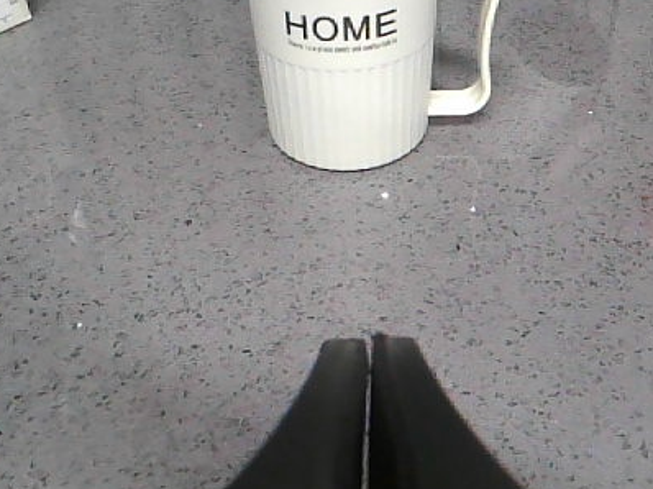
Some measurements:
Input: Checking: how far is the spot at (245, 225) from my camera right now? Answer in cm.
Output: About 34.2 centimeters
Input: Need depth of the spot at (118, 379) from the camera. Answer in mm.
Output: About 288 millimeters
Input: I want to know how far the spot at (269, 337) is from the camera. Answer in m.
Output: About 0.298 meters
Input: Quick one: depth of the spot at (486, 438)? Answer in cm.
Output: About 26.2 centimeters
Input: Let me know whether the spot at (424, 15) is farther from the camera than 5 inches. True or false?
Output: True
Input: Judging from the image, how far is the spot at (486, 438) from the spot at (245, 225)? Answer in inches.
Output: About 5.4 inches
